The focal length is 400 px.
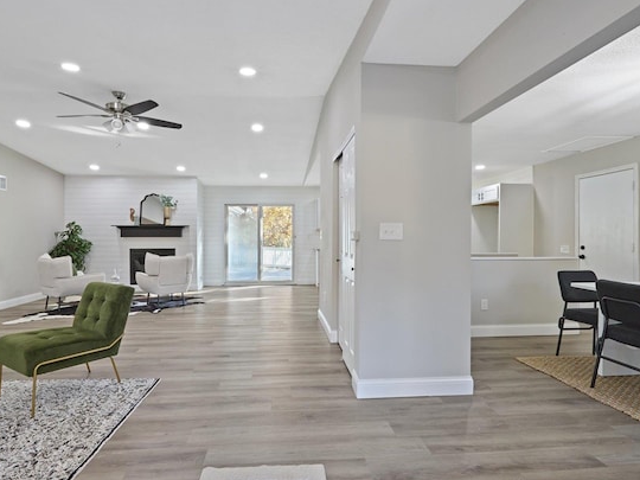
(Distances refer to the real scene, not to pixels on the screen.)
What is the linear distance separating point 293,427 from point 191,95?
3839 mm

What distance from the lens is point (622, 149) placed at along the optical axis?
538 centimetres

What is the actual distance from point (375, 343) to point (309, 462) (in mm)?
1066

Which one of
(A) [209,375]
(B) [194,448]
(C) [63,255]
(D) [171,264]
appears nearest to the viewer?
(B) [194,448]

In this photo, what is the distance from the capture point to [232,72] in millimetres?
3959

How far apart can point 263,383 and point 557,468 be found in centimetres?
202

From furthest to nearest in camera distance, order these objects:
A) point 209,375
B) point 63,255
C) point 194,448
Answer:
point 63,255 > point 209,375 > point 194,448

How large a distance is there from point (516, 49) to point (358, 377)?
2336 millimetres

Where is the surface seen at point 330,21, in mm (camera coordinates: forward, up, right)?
(2933, 1606, 72)

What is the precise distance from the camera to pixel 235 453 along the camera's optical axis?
2124mm

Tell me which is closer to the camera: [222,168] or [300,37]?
[300,37]

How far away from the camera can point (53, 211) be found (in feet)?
26.7

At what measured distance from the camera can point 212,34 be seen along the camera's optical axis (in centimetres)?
316

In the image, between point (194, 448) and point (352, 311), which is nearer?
point (194, 448)

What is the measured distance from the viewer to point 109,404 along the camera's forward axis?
2.72 m

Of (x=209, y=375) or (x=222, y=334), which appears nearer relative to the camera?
(x=209, y=375)

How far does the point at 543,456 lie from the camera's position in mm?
2138

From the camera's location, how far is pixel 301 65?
3.78 metres

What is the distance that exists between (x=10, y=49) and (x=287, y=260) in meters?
7.29

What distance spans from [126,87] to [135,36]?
1.29m

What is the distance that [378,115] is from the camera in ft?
9.60

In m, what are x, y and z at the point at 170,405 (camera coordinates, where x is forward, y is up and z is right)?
(2.73, -1.16, -1.05)

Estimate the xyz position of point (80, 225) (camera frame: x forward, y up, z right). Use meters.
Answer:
(8.58, 0.31, -5.28)
